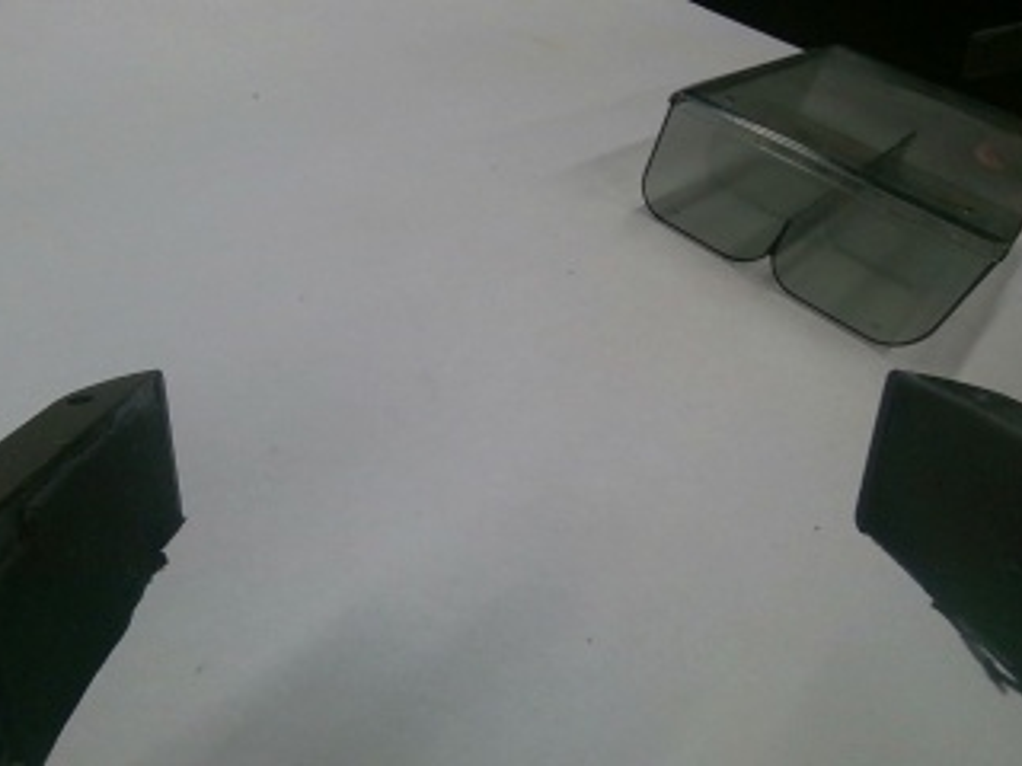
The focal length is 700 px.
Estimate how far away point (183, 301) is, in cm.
19.6
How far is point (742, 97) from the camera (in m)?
0.309
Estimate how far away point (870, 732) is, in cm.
14.1
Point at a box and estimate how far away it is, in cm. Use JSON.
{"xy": [857, 180], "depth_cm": 23.3}
